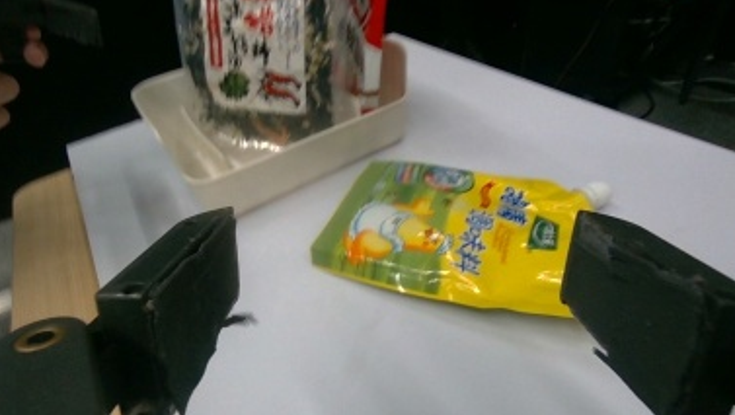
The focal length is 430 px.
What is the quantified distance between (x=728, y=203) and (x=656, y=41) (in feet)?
5.370

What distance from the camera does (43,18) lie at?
0.294m

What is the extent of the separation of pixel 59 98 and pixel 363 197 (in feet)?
3.862

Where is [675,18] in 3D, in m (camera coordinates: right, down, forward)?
(1.127, -0.693, 1.577)

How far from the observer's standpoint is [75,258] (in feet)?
1.247

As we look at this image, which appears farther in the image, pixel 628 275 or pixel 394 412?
pixel 394 412

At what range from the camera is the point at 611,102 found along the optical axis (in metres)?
1.576

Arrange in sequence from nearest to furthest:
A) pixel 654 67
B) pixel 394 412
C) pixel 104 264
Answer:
pixel 394 412
pixel 104 264
pixel 654 67

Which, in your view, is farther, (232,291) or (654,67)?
(654,67)

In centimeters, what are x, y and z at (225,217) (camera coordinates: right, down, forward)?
(-3.1, 0.2, 9.2)

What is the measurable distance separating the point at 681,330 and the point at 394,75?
1.267ft

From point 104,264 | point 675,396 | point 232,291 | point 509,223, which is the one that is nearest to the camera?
point 675,396

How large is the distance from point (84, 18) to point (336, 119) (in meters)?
0.202

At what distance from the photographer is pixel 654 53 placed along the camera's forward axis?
1.638 meters

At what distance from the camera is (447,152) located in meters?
0.416

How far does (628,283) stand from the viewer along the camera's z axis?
76mm

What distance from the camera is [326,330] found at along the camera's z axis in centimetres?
27.5

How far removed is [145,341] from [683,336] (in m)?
0.082

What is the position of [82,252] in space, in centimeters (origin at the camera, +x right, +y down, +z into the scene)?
(-26.4, 4.2, 38.5)

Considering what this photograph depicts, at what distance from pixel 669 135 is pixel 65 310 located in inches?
21.75

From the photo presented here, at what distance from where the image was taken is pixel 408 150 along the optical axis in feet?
1.400

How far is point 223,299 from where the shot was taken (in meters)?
0.087

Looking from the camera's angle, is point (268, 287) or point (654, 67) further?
point (654, 67)
